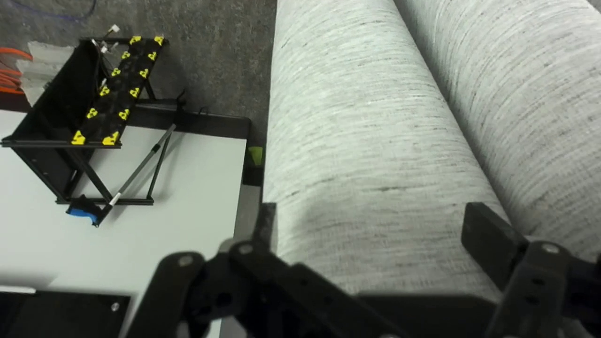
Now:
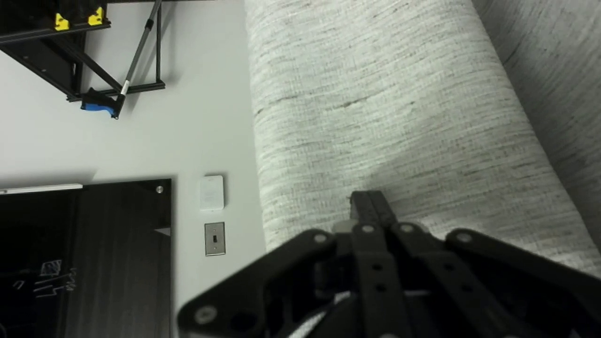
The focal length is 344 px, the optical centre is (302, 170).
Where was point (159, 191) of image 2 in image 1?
[114, 309]
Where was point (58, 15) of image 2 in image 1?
[78, 132]
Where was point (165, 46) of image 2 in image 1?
[165, 168]
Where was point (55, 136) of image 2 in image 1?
[29, 234]
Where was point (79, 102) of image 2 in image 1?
[66, 205]
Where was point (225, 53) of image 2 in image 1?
[217, 183]
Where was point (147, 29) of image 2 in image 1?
[153, 152]
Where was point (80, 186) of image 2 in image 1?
[33, 290]
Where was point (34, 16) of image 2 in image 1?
[58, 128]
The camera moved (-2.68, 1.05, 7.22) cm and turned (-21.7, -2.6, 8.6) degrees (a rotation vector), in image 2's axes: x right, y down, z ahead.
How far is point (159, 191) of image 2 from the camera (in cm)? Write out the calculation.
In image 1: (114, 309)
Lens distortion: small
With the camera's turn undone = (114, 309) rotated by (21.7, 2.6, -8.6) degrees = (160, 193)
Parallax in y = 193 - 191 = 2 px, too small to triangulate
Estimated depth ≈ 127.5 cm
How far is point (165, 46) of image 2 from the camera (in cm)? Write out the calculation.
In image 1: (165, 168)
Lens distortion: small
With the camera's turn undone = (165, 168) rotated by (21.7, 2.6, -8.6) degrees = (166, 54)
Parallax in y = 54 - 46 = 8 px, too small to triangulate
Estimated depth ≈ 146.5 cm
